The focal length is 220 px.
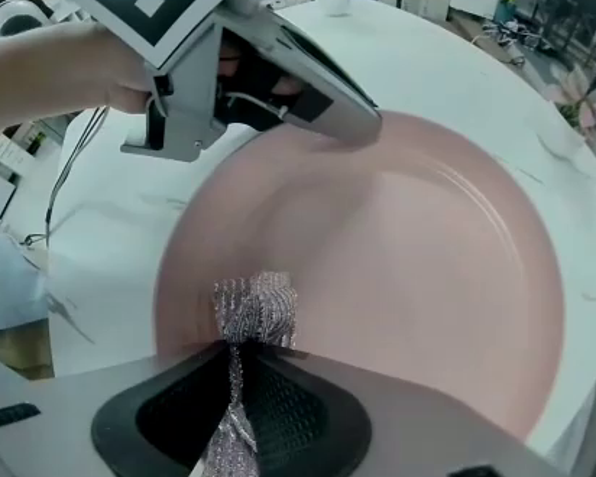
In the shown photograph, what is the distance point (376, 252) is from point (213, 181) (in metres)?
0.12

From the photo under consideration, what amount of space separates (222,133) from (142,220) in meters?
0.11

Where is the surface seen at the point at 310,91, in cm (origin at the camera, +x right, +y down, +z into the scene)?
(1.0, -7.7, 10.4)

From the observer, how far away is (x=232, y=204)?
0.14m

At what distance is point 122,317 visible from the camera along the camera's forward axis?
0.432 feet

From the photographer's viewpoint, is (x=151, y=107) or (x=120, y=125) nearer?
(x=151, y=107)

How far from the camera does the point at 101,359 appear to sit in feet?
0.39

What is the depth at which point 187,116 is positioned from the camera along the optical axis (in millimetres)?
91

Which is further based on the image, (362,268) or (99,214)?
(99,214)

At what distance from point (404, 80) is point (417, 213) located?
17.7cm

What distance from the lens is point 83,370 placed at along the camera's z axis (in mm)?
111

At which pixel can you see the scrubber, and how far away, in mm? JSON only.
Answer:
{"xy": [252, 310], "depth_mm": 109}

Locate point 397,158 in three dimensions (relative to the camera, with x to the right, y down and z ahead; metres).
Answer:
(0.077, -0.060, 0.162)

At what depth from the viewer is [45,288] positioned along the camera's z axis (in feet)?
0.44

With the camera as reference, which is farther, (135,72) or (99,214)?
(99,214)

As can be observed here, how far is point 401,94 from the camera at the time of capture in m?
0.21

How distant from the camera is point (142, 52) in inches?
2.23

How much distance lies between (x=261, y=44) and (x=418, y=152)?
135 mm
